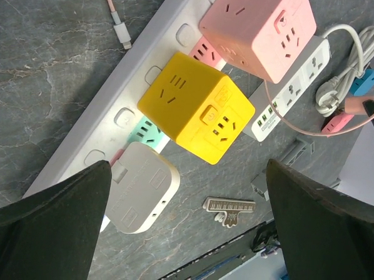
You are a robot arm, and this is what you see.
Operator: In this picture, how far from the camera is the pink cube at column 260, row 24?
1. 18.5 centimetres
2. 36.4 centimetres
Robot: 1
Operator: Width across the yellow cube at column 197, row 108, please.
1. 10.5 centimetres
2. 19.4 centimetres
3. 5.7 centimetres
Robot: 3
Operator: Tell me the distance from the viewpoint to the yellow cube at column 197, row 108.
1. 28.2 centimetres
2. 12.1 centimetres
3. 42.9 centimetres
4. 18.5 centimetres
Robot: 4
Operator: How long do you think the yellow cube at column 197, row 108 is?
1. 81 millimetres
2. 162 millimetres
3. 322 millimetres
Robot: 1
